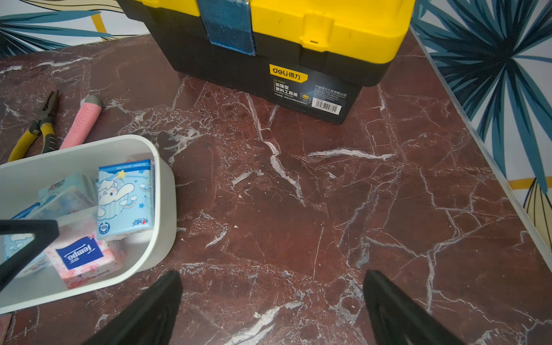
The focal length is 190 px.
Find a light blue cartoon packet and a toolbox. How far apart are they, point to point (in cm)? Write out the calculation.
Light blue cartoon packet: pixel (125, 181), depth: about 21.3 cm
Toolbox: pixel (300, 53), depth: about 21.2 cm
Gap in the image plane: about 23.2 cm
Depth gap = 21.3 - 21.2 = 0.1 cm
Total distance = sqrt(gap in the image plane^2 + depth gap^2) = sqrt(23.2^2 + 0.1^2) = 23.2 cm
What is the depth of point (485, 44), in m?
0.319
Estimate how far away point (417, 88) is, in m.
0.333
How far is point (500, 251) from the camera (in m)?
0.241
